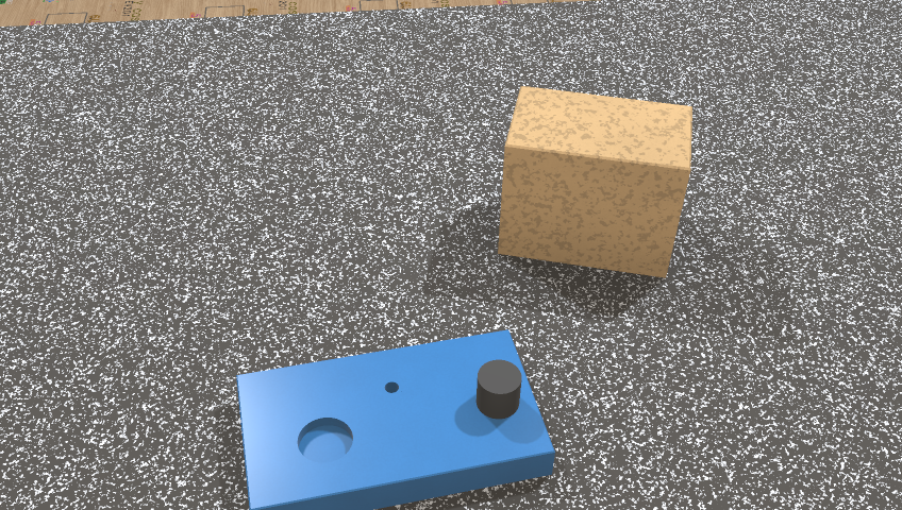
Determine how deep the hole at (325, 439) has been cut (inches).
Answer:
approximately 0.2 inches
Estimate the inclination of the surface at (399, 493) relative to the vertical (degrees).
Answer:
approximately 0°
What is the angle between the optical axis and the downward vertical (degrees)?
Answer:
approximately 47°
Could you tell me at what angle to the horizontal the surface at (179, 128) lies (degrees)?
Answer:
approximately 0°
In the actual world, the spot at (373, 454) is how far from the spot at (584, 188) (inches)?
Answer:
approximately 5.8 inches
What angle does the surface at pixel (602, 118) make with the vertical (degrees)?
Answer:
approximately 90°
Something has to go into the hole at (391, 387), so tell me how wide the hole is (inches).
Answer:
approximately 0.2 inches
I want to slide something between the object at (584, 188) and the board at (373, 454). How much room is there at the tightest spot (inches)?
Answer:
approximately 2.3 inches
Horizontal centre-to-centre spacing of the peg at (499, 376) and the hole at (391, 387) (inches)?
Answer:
approximately 1.6 inches
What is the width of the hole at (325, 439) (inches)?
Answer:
approximately 0.8 inches
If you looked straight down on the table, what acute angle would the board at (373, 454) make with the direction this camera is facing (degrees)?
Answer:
approximately 76°
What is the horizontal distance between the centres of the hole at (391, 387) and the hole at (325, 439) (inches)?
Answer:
approximately 1.3 inches
